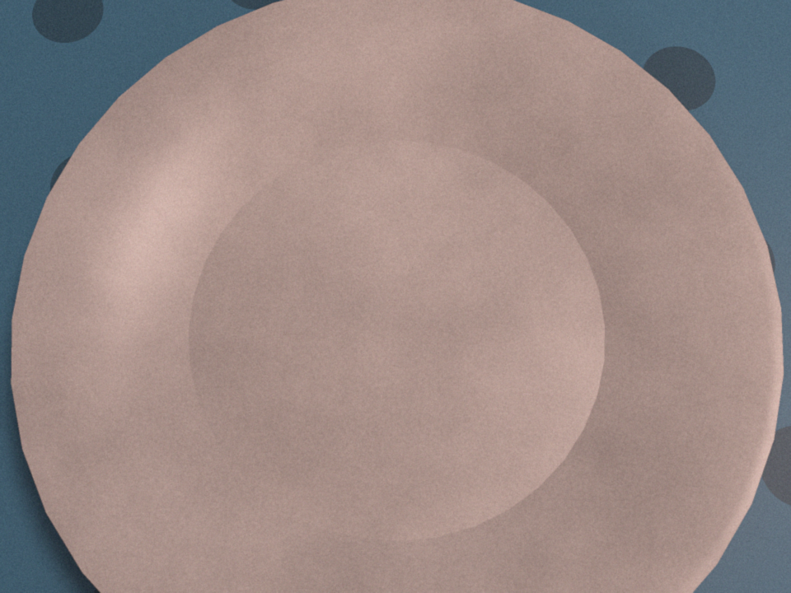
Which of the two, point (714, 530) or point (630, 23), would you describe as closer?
point (714, 530)

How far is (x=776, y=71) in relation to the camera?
0.29 meters

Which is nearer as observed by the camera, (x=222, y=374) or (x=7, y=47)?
(x=222, y=374)

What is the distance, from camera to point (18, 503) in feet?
0.83

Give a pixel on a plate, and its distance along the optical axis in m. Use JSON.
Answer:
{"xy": [397, 316], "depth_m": 0.264}

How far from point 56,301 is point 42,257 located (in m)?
0.01

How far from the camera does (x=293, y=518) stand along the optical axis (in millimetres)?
248

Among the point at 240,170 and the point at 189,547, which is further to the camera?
the point at 240,170

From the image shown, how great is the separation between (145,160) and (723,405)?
153mm

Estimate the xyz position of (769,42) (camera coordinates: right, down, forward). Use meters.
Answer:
(0.103, -0.070, 0.292)

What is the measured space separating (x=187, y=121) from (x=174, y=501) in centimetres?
9.6

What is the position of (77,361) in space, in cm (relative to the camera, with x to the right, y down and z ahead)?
(-7.5, 1.6, 25.1)

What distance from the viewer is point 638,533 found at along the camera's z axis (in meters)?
0.24

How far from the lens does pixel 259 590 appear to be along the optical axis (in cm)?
23.6

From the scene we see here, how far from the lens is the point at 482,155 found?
10.90 inches

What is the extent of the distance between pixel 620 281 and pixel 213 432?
10.7 centimetres

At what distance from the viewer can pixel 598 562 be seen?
0.778ft

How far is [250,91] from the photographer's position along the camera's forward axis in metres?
0.28
